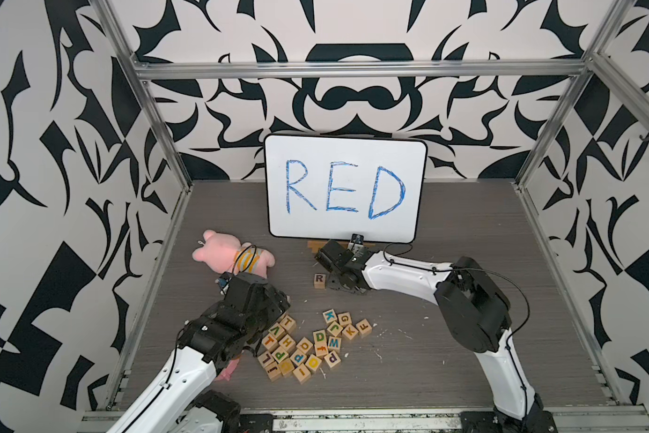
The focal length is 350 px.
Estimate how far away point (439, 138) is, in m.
1.15
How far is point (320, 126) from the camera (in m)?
1.11
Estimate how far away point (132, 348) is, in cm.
91.2
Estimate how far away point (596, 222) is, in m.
0.93
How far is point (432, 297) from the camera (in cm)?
54.6
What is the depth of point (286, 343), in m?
0.85
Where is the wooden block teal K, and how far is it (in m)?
(329, 315), 0.898 m
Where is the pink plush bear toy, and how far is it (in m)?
(220, 250), 0.957 m
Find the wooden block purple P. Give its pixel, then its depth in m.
(332, 359), 0.830 m
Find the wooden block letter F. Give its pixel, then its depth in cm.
(364, 326), 87.8 cm
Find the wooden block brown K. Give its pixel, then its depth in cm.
(350, 331), 87.2 cm
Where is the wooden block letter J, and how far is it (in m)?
(334, 329), 0.877 m
